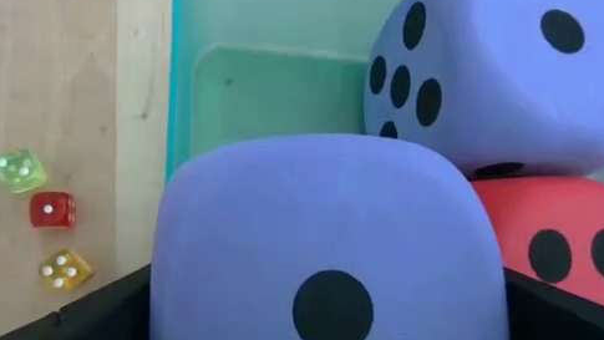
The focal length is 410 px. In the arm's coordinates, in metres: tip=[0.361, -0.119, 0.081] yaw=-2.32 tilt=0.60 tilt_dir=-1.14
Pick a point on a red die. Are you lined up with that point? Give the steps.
Red die: at (570, 257)
Going straight down, the gripper lands at: (319, 278)
Gap right in the image ~ 0.081 m
Gap up in the image ~ 0.007 m
Image right, in the arm's axes = (cos(yaw), sin(yaw)) = (cos(-2.32), sin(-2.32)) = (-0.681, -0.732)
Image up, in the arm's axes = (-sin(yaw), cos(yaw)) = (0.732, -0.681)
Move = gap right * image right + gap up * image up = 0.081 * (-0.681, -0.732) + 0.007 * (0.732, -0.681) = (-0.050, -0.064) m
Goal = tip + move = (0.361, -0.119) + (-0.050, -0.064) = (0.311, -0.183) m
Distance to move = sqrt((-0.050)**2 + (-0.064)**2) = 0.081 m
Lined up (within 0.02 m)? 0.081 >= 0.02, so no
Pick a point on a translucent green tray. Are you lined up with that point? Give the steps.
Translucent green tray: at (252, 95)
Going straight down, the gripper lands at: (319, 278)
Gap right in the image ~ -0.006 m
Gap up in the image ~ 0.089 m
Image right, in the arm's axes = (cos(yaw), sin(yaw)) = (cos(-2.32), sin(-2.32)) = (-0.681, -0.732)
Image up, in the arm's axes = (-sin(yaw), cos(yaw)) = (0.732, -0.681)
Move = gap right * image right + gap up * image up = -0.006 * (-0.681, -0.732) + 0.089 * (0.732, -0.681) = (0.069, -0.056) m
Goal = tip + move = (0.361, -0.119) + (0.069, -0.056) = (0.430, -0.175) m
Distance to move = sqrt(0.069**2 + (-0.056)**2) = 0.089 m
Lined up (within 0.02 m)? 0.089 >= 0.02, so no
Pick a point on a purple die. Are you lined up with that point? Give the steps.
Purple die: at (334, 293)
Going straight down, the gripper lands at: (319, 278)
Gap right in the image ~ -0.007 m, after correcting for the viewing angle (in raw pixels, the point is right of the landing spot)
Gap up in the image ~ -0.003 m
Image right, in the arm's axes = (cos(yaw), sin(yaw)) = (cos(-2.32), sin(-2.32)) = (-0.681, -0.732)
Image up, in the arm's axes = (-sin(yaw), cos(yaw)) = (0.732, -0.681)
Move = gap right * image right + gap up * image up = -0.007 * (-0.681, -0.732) + (-0.003) * (0.732, -0.681) = (0.003, 0.007) m
Goal = tip + move = (0.361, -0.119) + (0.003, 0.007) = (0.364, -0.112) m
Distance to move = sqrt(0.003**2 + 0.007**2) = 0.008 m
Lined up (within 0.02 m)? 0.008 < 0.02, so yes
